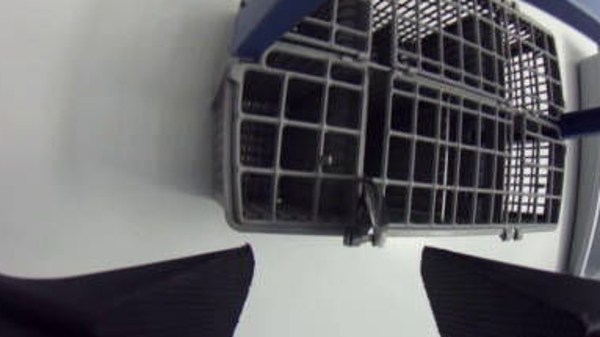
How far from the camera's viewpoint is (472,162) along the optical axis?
0.170m

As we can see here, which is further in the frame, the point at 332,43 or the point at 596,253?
the point at 596,253

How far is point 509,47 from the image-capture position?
18.3 centimetres

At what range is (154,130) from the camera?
0.758 feet

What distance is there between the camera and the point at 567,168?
0.385 m

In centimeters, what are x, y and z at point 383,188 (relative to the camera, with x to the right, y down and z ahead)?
(3.5, 0.9, 14.9)

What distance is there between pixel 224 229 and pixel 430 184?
0.486ft

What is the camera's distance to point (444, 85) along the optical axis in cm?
16.2

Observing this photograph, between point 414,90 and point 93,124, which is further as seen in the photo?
point 93,124

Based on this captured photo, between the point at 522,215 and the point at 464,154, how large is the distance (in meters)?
0.067

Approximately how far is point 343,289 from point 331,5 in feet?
0.702

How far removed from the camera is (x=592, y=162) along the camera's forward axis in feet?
1.198

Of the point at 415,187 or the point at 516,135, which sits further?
the point at 516,135

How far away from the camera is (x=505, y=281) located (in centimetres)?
6.0

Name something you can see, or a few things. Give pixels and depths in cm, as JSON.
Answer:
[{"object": "basket", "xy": [384, 144], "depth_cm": 14.9}]

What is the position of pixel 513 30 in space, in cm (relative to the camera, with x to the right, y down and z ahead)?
(13.8, -9.2, 19.1)

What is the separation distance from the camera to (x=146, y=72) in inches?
9.04

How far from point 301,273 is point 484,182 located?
0.151 meters
